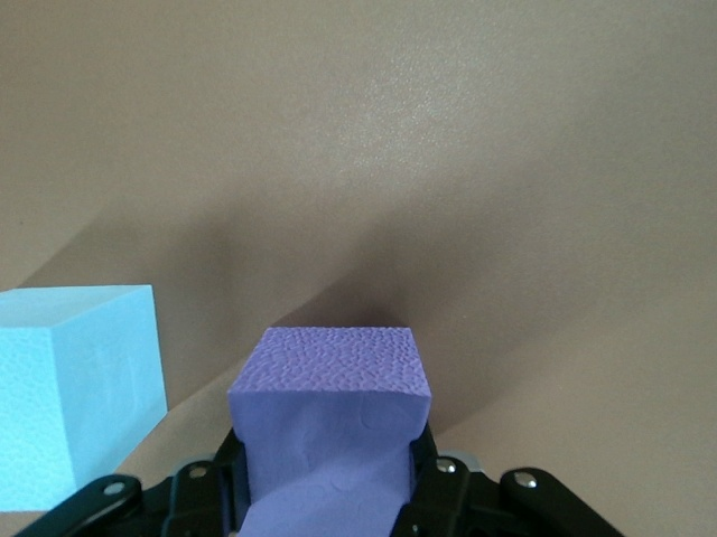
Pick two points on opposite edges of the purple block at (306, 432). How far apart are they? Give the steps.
Real size ≈ 5.5 cm
Edges: (235, 432), (420, 432)
Size in pixels = 420 - 235 = 185 px
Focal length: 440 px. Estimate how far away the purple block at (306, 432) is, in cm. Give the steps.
Distance from the camera = focal length * real size / size in pixels = 440 * 5.5 / 185 = 13.1 cm
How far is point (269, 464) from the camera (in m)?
0.129
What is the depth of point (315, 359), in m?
0.145
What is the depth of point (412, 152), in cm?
17.0
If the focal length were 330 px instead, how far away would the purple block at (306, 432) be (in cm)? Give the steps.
Distance from the camera = focal length * real size / size in pixels = 330 * 5.5 / 185 = 9.8 cm
